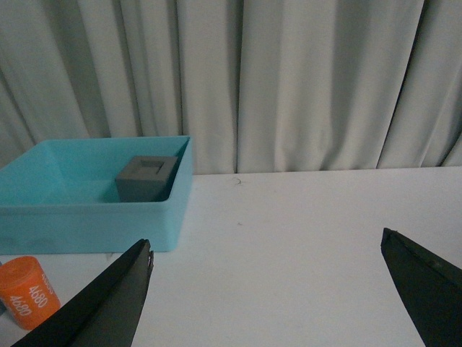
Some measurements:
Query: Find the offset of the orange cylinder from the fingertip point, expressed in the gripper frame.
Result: Head 23.9 centimeters to the left, 19.9 centimeters down and 13.6 centimeters forward.
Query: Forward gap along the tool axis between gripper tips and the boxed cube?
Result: Something like 33.8 centimeters.
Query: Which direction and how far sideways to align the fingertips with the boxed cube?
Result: About 15.5 centimeters to the left, I think.
